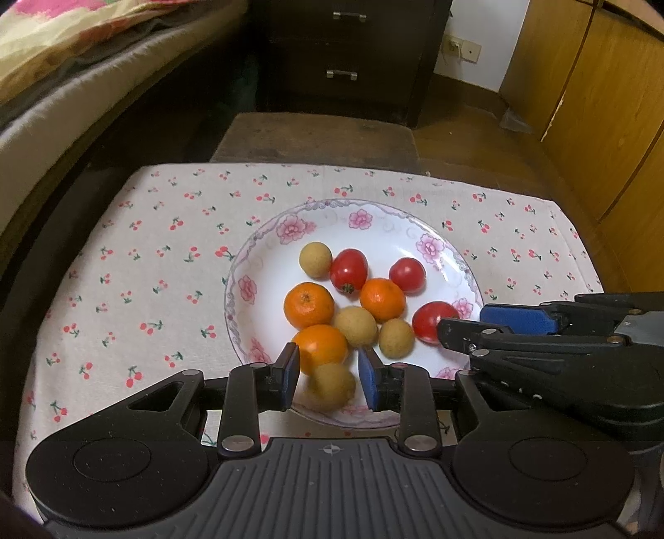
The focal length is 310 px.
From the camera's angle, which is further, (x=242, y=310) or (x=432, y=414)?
(x=242, y=310)

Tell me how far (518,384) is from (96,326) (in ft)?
0.92

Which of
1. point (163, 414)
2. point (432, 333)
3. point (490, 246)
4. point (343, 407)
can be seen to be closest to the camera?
point (163, 414)

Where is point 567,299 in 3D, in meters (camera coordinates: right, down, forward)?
(0.256, 0.021, 0.265)

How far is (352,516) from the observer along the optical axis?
4.1 centimetres

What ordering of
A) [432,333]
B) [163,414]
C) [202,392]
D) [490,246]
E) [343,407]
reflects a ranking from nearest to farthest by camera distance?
[163,414], [202,392], [343,407], [432,333], [490,246]

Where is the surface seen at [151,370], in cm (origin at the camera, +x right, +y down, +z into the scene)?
(-13.1, 6.5, 19.1)

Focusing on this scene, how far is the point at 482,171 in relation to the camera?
0.88m

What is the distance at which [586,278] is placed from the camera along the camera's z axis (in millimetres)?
283

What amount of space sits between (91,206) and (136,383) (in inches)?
8.17

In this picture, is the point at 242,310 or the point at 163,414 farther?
the point at 242,310

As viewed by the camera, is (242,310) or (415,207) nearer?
(242,310)

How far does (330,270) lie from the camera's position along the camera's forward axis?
0.760 ft

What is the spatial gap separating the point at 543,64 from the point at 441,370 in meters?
1.24

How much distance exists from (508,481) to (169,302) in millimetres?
246

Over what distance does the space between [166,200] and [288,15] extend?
2.461 ft

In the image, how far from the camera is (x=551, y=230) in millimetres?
321

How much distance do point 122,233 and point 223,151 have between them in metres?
0.18

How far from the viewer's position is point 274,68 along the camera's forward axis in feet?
2.56

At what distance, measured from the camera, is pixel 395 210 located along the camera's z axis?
0.858ft

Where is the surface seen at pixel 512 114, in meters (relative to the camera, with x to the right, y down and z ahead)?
(0.765, -0.700, 1.008)

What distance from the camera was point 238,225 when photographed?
281 millimetres

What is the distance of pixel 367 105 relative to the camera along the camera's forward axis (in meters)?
0.89
